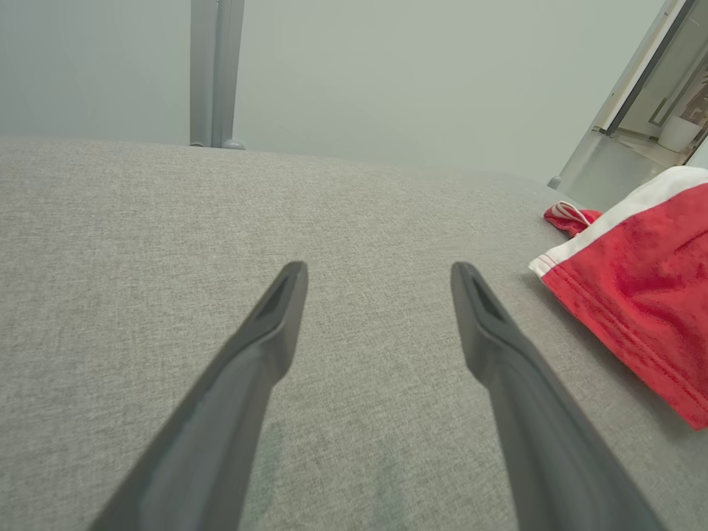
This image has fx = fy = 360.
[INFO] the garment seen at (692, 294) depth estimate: 21.7 cm
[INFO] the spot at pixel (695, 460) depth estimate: 19.8 cm
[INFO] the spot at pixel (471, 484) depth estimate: 15.0 cm
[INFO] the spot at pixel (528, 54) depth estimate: 71.7 cm
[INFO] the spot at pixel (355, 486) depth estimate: 13.7 cm
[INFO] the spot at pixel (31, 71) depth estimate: 44.2 cm
